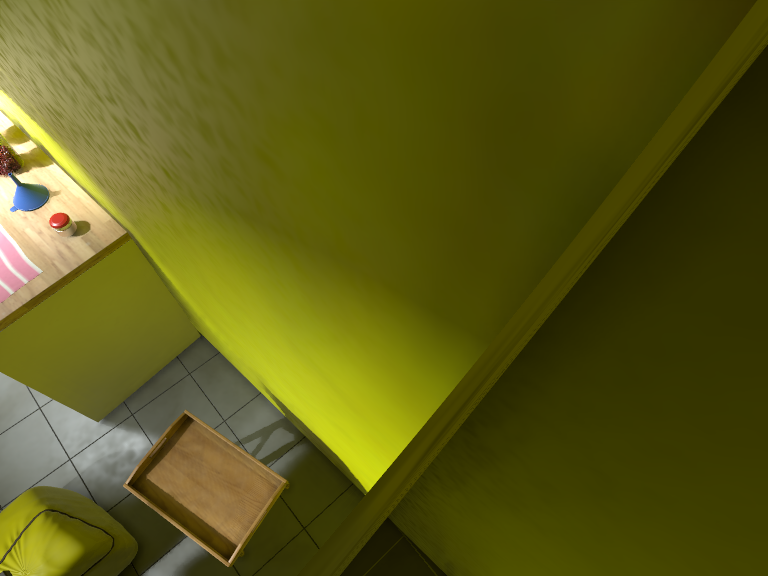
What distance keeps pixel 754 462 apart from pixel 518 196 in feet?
0.702

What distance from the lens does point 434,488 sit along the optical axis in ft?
3.378

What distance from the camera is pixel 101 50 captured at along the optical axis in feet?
2.074

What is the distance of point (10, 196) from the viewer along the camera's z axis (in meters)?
1.740

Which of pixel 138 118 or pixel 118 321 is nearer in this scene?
pixel 138 118

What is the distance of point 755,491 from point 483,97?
0.979 feet

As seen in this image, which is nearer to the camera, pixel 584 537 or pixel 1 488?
pixel 584 537

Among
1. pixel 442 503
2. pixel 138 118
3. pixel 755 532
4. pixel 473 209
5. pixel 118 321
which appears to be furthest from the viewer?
pixel 118 321

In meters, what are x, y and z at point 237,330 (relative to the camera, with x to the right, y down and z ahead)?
(-0.437, 0.127, 1.498)

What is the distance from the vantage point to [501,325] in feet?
1.313

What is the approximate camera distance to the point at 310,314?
0.787 metres

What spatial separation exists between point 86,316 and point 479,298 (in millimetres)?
1808

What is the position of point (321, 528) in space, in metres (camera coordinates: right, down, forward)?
(-0.264, 1.014, 2.120)

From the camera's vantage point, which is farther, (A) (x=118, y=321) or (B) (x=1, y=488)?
(B) (x=1, y=488)

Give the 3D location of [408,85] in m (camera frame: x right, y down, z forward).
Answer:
(0.014, -0.117, 0.290)

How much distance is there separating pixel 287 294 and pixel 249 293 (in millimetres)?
235

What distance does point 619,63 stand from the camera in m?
0.199

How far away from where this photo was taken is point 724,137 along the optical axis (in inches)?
7.49

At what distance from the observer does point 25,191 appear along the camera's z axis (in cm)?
168.6

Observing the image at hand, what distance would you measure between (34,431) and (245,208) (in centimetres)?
223.6

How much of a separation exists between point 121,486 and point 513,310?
2321 millimetres

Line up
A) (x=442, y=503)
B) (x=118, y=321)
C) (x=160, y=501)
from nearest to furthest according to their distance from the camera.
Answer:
(x=442, y=503), (x=160, y=501), (x=118, y=321)

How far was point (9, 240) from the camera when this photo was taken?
1657 millimetres
